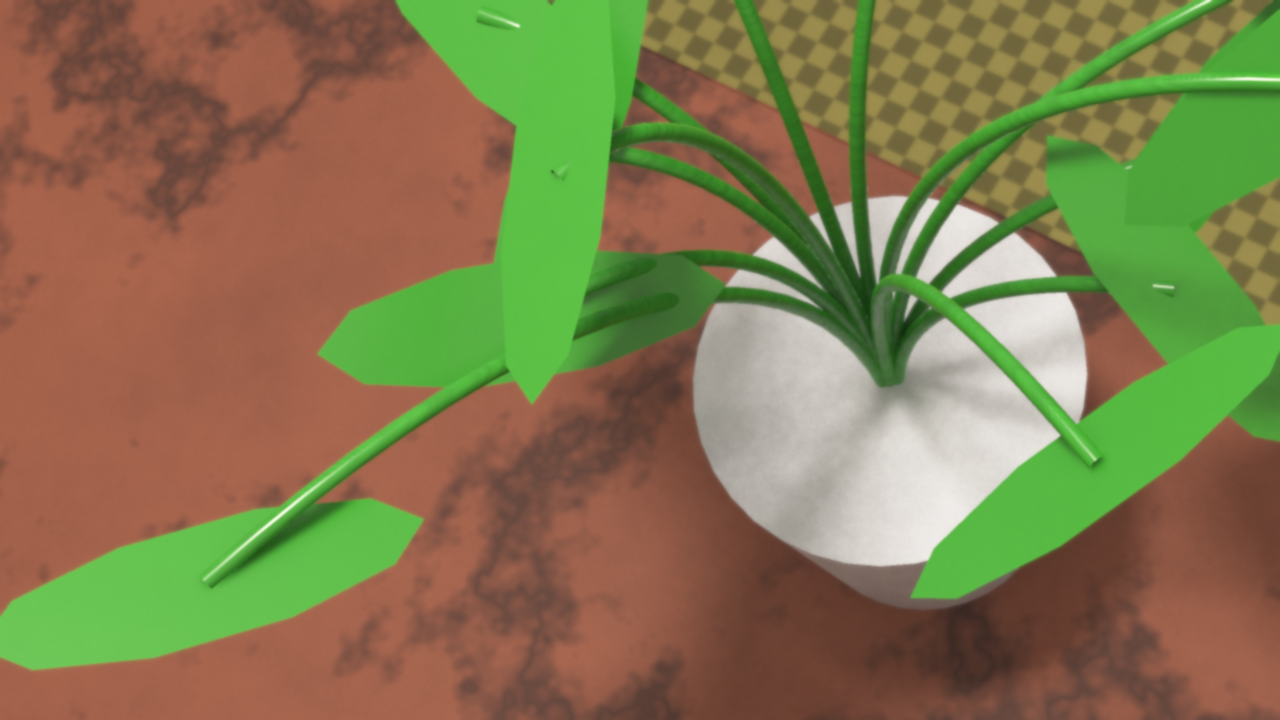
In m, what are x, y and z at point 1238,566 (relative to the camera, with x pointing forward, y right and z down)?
(0.828, 0.171, 0.059)

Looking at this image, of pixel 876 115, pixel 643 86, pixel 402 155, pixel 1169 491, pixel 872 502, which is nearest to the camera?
pixel 643 86

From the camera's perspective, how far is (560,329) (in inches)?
21.83

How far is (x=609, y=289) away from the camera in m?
0.641

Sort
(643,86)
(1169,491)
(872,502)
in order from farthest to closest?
(1169,491) → (872,502) → (643,86)

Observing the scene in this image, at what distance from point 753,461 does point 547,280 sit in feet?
0.711

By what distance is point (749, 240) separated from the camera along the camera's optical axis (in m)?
0.896

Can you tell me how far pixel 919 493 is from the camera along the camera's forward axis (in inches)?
29.74

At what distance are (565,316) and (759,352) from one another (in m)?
0.229

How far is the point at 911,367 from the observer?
769 millimetres

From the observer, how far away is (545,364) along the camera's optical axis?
1.819 feet

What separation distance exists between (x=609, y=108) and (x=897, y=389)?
22.4cm

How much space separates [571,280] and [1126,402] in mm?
116

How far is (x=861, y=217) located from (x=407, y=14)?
120mm

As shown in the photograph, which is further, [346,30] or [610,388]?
[346,30]

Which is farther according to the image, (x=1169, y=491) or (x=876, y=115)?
(x=876, y=115)

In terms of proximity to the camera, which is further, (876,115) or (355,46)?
(876,115)

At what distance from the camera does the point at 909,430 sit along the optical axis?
762 millimetres

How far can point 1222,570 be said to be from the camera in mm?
829

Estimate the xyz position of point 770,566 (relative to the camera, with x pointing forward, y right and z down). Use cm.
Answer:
(85.6, 3.9, 6.1)

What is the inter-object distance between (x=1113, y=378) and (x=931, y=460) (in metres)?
0.119

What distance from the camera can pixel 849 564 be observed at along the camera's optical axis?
0.755m

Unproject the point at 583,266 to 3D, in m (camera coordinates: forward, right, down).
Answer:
(0.556, -0.011, -0.018)
